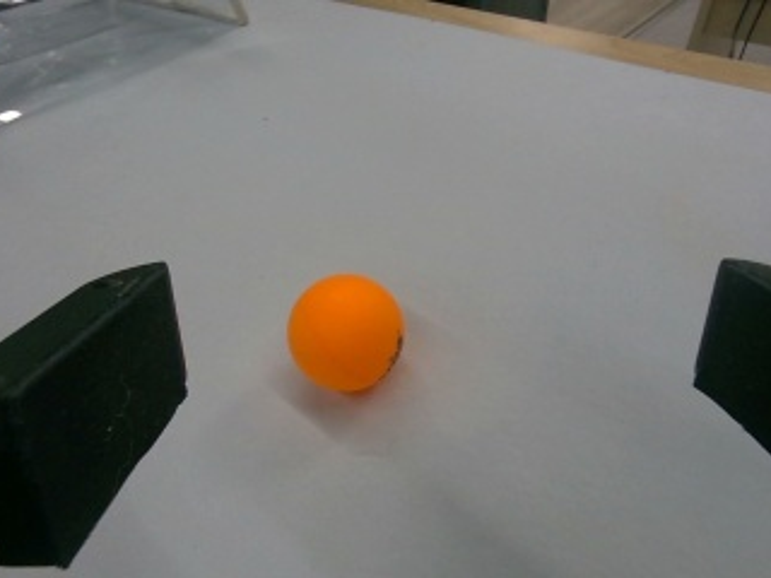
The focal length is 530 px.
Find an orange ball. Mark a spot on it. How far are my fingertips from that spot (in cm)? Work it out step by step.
Where the fingertips would meet: pixel (442, 319), depth ≈ 11.2 cm
Orange ball: pixel (348, 326), depth ≈ 16.8 cm
Ahead = object depth - fingertip depth = 16.8 - 11.2 = 5.6 cm
Right of the fingertips ≈ -2.6 cm
Down from the fingertips ≈ 0.6 cm
Distance = sqrt(ahead^2 + right^2 + down^2) = sqrt(5.6^2 + (-2.6)^2 + 0.6^2) = 6.2 cm
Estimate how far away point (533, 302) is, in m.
0.214
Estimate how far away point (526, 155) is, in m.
0.294
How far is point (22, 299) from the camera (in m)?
0.229
